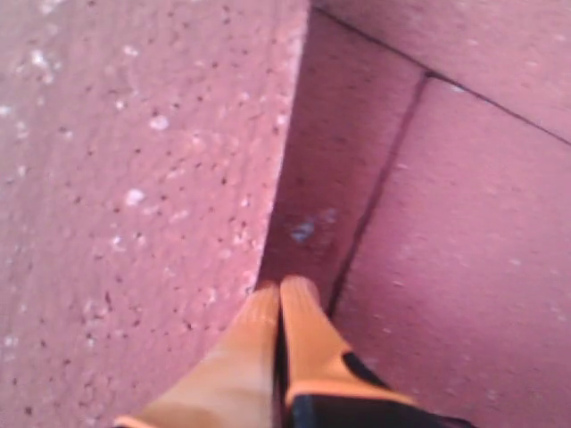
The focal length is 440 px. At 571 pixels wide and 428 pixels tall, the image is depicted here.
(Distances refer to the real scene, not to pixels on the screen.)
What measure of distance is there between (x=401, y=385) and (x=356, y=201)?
7.1 cm

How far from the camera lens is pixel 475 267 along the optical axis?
0.17 m

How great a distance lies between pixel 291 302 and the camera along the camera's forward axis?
10.0 cm

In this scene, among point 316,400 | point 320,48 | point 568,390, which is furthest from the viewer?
point 568,390

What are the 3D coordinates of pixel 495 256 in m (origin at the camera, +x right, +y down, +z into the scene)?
(0.079, 0.023, 0.165)

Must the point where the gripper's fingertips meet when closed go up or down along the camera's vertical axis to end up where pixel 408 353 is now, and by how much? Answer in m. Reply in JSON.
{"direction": "down", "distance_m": 0.027}

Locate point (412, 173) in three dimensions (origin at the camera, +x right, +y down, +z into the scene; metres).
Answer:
(0.047, -0.008, 0.160)

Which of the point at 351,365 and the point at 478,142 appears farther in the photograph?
the point at 478,142

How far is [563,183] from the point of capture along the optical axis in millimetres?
166

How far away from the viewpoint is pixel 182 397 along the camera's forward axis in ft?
0.21

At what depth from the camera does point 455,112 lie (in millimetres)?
160

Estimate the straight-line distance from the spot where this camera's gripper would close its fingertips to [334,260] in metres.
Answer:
0.04

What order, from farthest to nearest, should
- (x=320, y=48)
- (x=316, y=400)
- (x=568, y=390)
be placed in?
1. (x=568, y=390)
2. (x=320, y=48)
3. (x=316, y=400)

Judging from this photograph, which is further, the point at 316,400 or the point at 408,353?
the point at 408,353

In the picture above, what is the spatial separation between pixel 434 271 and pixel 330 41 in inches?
3.59

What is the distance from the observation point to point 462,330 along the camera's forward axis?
6.54 inches

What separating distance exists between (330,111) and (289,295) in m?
0.07

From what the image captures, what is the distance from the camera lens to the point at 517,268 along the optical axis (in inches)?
6.56

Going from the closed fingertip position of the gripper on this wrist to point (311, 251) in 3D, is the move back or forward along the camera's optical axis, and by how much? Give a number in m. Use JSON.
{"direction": "forward", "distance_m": 0.037}

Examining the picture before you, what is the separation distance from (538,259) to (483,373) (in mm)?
48

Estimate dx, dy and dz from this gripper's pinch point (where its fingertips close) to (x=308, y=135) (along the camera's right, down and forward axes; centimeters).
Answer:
(0.9, -5.3, 3.4)

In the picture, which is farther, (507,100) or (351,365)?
(507,100)

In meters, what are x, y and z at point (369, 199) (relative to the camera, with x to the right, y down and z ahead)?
(0.031, 0.001, 0.159)

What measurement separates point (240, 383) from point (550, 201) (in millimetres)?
147

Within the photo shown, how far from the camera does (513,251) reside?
166mm

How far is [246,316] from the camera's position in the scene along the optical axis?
0.09 m

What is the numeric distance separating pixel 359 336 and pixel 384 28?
0.11m
